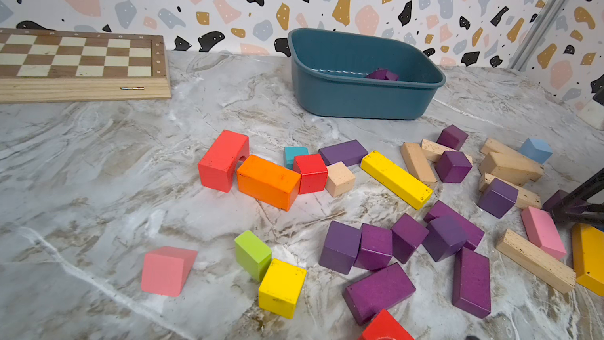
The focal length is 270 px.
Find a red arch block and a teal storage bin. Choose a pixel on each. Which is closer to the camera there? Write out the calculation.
Red arch block: at (386, 337), depth: about 18.7 cm
Teal storage bin: at (333, 57), depth: about 47.7 cm
Comparison: 18.7 < 47.7
Answer: red arch block
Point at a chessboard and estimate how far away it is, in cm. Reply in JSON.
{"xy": [11, 65], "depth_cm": 28.7}
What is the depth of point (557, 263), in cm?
28.2
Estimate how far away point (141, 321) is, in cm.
18.6
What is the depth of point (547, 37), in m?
0.707
